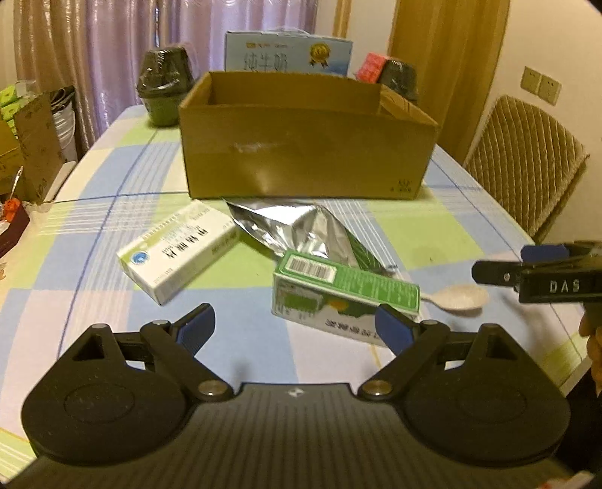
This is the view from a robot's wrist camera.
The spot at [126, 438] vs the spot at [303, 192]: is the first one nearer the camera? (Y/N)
Y
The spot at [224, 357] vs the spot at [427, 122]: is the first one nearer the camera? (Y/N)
Y
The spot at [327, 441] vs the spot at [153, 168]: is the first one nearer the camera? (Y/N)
Y
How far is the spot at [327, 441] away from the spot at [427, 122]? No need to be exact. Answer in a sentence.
The spot at [427, 122] lies at a distance from the spot at [327, 441] of about 410 mm.
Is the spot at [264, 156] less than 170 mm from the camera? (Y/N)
N
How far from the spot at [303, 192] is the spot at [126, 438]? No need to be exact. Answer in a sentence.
The spot at [303, 192] lies at a distance from the spot at [126, 438] of about 362 mm.
